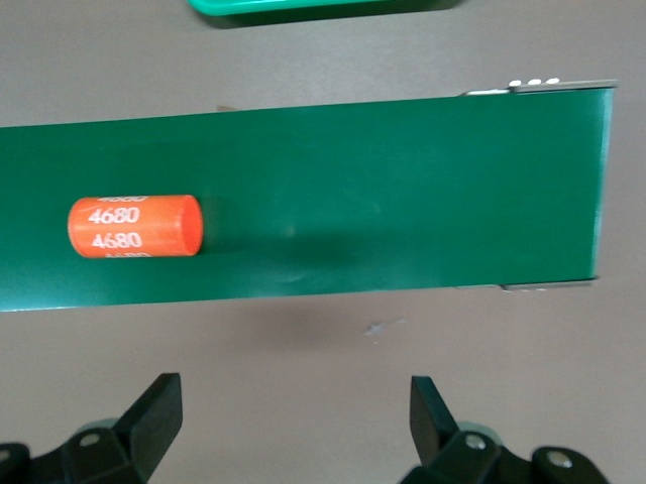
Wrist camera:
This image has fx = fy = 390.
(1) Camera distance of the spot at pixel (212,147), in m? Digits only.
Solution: 0.298
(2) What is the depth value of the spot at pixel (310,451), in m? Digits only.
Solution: 0.440
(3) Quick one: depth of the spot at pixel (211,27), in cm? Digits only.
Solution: 34.3
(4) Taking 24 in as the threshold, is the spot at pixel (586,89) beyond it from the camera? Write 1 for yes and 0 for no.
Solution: 0
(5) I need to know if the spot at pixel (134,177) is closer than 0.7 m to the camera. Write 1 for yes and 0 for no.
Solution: 1
